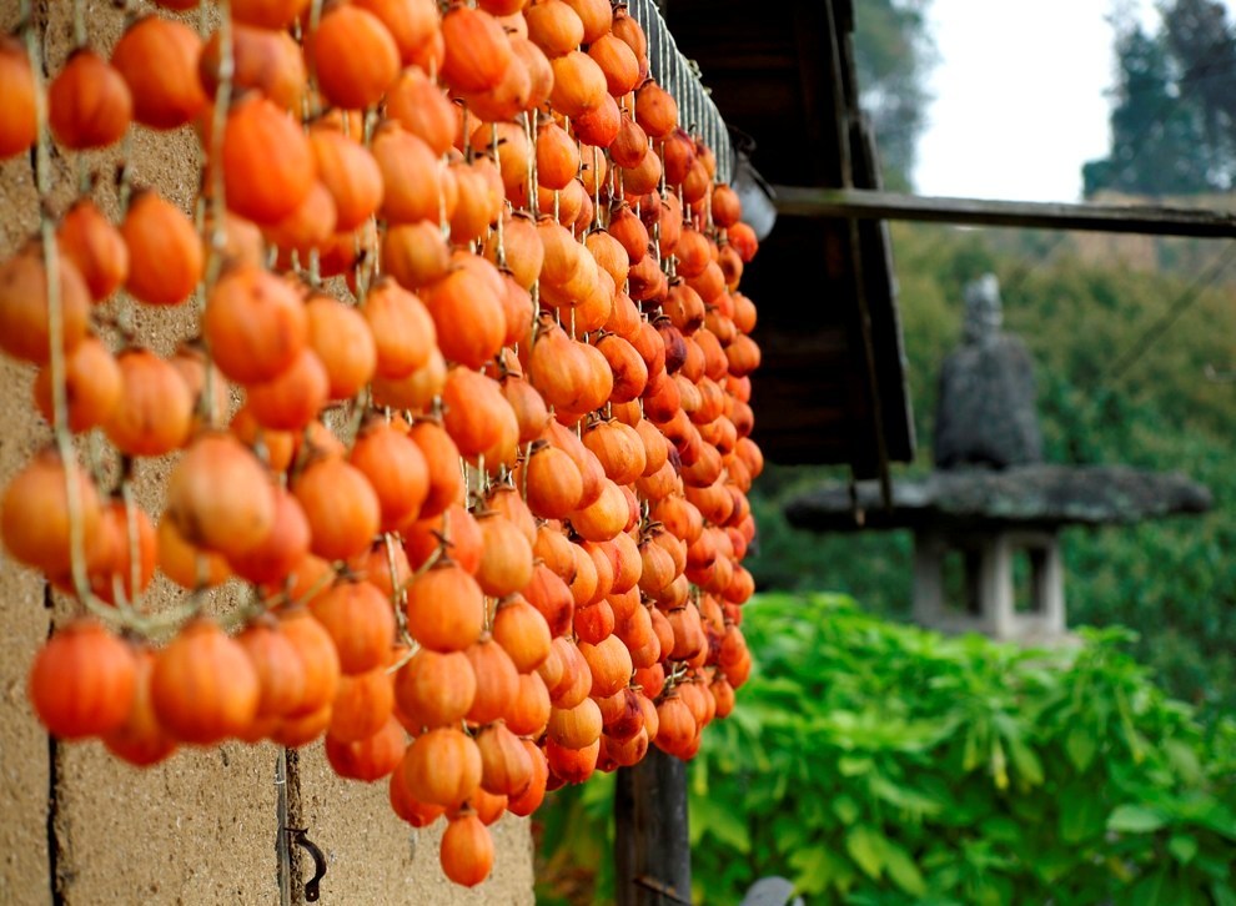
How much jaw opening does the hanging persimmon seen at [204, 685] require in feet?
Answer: Roughly 0.2 feet.
